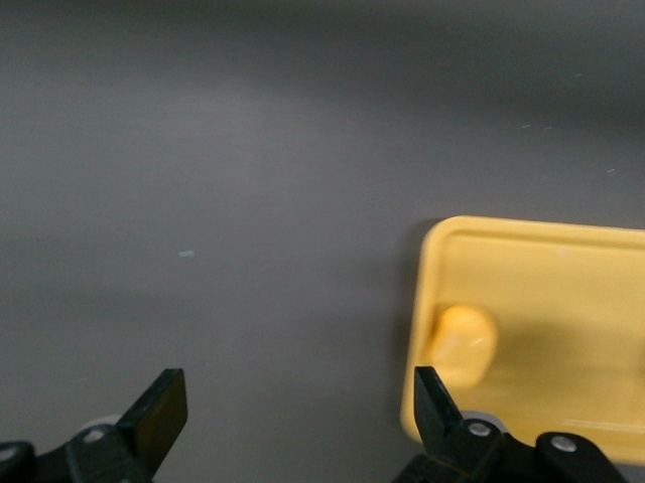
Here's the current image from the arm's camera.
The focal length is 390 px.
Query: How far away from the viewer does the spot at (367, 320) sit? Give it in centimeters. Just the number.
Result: 45.4
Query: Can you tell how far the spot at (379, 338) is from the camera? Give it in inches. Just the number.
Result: 18.0
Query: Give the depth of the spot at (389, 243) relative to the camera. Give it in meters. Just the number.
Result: 0.439
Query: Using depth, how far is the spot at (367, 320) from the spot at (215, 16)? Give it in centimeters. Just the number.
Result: 37.3
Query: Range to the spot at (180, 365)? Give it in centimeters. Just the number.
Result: 47.4
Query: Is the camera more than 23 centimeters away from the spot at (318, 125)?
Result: yes
